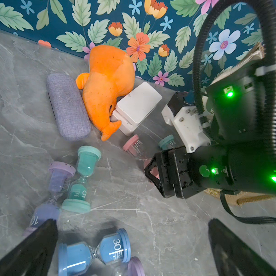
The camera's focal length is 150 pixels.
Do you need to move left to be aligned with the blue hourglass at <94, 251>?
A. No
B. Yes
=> B. Yes
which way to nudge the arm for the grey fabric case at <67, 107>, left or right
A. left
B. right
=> A. left
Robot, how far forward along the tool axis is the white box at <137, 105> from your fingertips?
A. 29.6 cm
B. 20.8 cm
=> A. 29.6 cm
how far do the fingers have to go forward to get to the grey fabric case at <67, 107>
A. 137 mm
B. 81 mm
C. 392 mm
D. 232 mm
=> D. 232 mm
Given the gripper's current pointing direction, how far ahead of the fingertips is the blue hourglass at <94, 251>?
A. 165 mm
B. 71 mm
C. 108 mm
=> B. 71 mm
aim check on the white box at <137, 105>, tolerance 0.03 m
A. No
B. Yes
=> B. Yes
